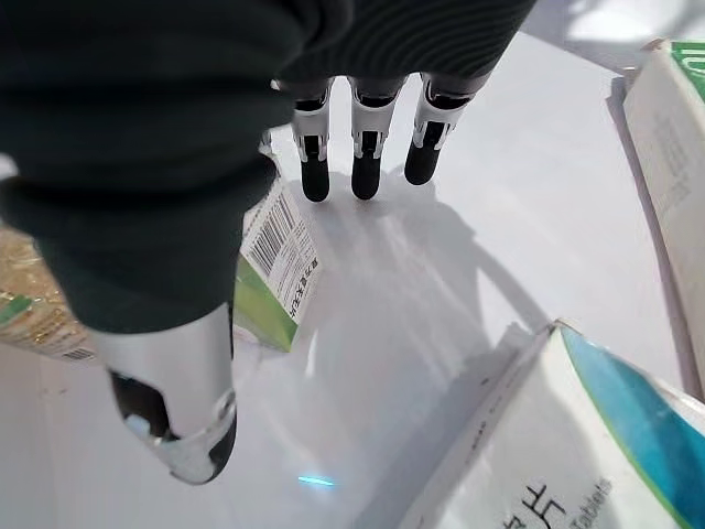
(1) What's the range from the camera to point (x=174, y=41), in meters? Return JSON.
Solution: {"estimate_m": 0.041}
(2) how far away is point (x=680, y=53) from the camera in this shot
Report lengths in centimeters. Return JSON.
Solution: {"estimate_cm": 13.9}
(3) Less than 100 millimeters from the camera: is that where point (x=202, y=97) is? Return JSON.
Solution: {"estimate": true}
